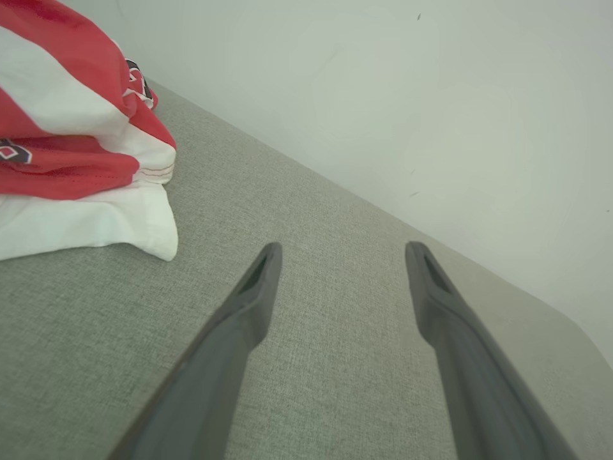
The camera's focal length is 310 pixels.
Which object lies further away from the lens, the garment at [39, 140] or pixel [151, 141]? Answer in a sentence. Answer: When the garment at [39, 140] and pixel [151, 141] are compared by camera distance, the farther is pixel [151, 141].
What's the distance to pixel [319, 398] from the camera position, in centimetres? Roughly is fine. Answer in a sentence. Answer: Pixel [319, 398] is at a depth of 19 centimetres.
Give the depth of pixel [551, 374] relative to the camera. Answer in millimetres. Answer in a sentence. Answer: The distance between the lens and pixel [551, 374] is 350 millimetres.
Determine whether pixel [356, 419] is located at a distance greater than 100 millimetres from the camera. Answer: Yes.
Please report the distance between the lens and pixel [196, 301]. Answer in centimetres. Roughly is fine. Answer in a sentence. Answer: In this image, the depth of pixel [196, 301] is roughly 20 centimetres.
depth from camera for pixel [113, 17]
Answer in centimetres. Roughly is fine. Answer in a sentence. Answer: In this image, the depth of pixel [113, 17] is roughly 52 centimetres.
